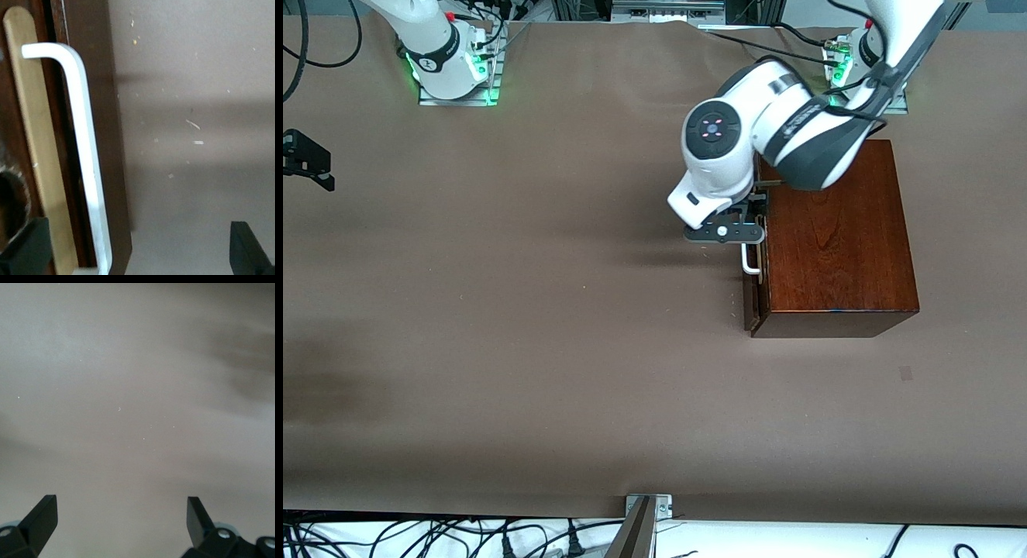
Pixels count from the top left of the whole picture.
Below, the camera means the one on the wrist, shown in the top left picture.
- Does the camera see the handle seen at (85, 141) at a greater distance than the surface at (116, 241)?
= No
- From the camera, how far is the surface at (201, 167), in cm? Digits only.
= 34.3
- Estimate the true distance between the surface at (173, 45) and the handle seen at (85, 141). Answer in cm. Digits only.
= 17.0
- At what distance from the camera does the surface at (157, 132) appear, in cm? Digits only.
= 34.0
- how far away is the surface at (221, 22) from the camera in this shot
Answer in cm. Digits only.
= 29.2
- farther from camera: the surface at (173, 45) or the surface at (73, 161)?
= surface at (173, 45)
- How far does the camera sit from the surface at (160, 237), in cm? Digits only.
= 38.2
